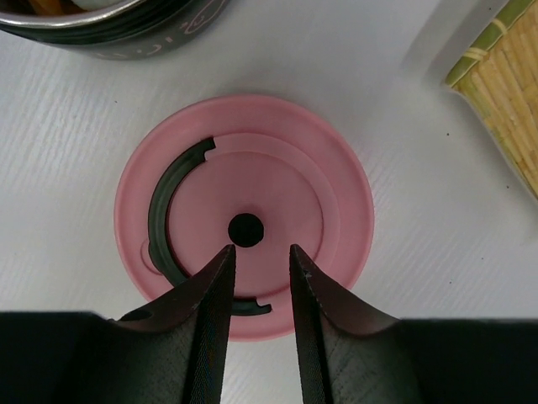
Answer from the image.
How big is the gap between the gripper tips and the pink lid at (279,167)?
It's 39 mm.
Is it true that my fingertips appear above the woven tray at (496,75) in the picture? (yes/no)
No.
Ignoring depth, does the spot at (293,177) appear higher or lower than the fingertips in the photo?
The spot at (293,177) is higher in the photo.
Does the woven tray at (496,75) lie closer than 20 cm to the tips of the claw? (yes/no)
yes
